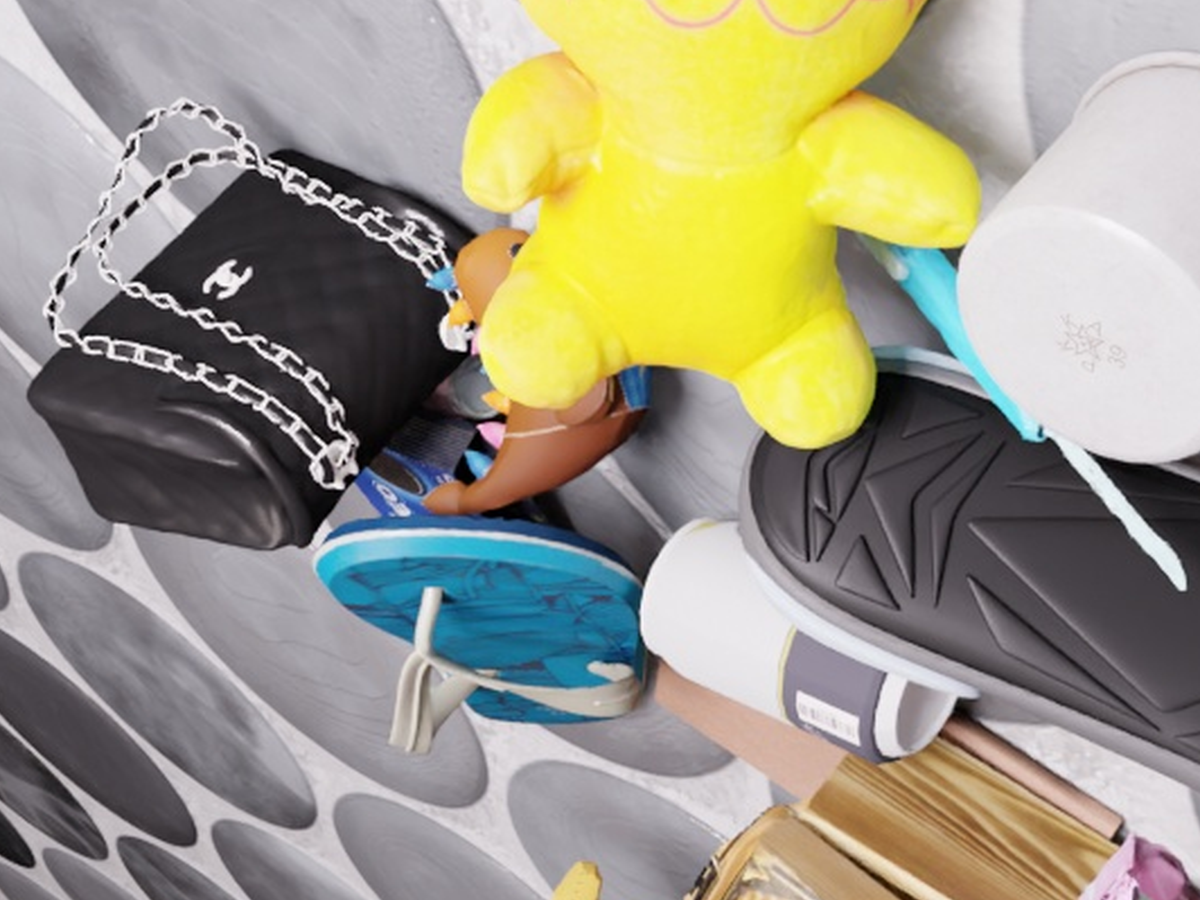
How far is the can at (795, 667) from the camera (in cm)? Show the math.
Opposite edges: (658, 553), (918, 752)
Actual span across the line of sight: about 12.4 cm
Span in the image = sqrt((918 - 658)^2 + (752 - 553)^2) = 327 px
Focal length: about 2070 px
Depth = focal length * actual span / span in the image = 2070 * 12.4 / 327 = 78.5 cm
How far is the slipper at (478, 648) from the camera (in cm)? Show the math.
Opposite edges: (323, 583), (640, 583)
Actual span across the line of sight: about 13.1 cm
Span in the image = 640 - 323 = 317 px
Depth = focal length * actual span / span in the image = 2070 * 13.1 / 317 = 85.5 cm
